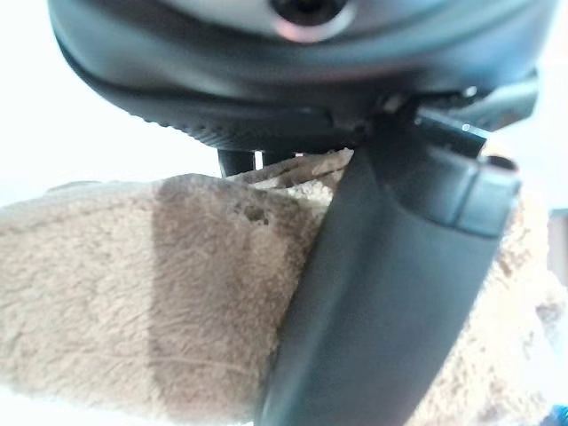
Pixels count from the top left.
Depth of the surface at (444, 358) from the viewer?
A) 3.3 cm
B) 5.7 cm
B
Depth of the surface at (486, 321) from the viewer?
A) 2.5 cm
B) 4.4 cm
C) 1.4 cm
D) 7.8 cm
D
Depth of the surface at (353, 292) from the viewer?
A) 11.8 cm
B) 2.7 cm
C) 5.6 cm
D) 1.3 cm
C
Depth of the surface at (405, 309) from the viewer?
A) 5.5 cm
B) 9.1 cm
A
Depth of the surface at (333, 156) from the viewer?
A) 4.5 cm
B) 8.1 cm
B
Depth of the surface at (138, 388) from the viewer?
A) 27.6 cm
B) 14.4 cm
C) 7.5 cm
C
